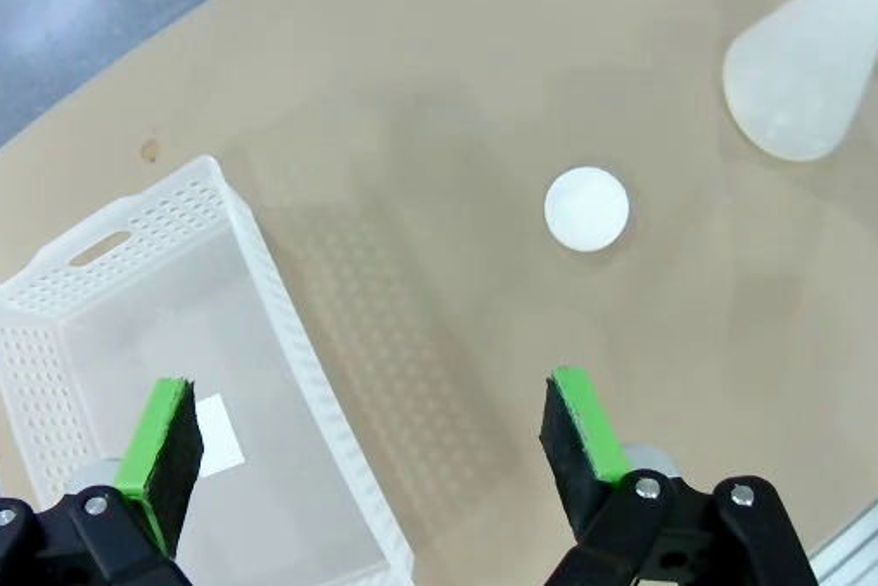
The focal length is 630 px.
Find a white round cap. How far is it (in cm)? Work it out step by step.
Pixel: (586, 199)
Edges: (556, 179), (615, 238)
Size in the image = √((615 − 556)² + (238 − 179)²) = 83 px
Actual size ≈ 5.3 cm
Distance = focal length × actual size / size in the image = 630 × 5.3 / 83 = 40.2 cm
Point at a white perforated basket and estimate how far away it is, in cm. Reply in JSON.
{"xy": [182, 299], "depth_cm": 42.9}
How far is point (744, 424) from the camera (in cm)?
33.5
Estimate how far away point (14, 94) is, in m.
1.639
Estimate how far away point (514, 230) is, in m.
0.397
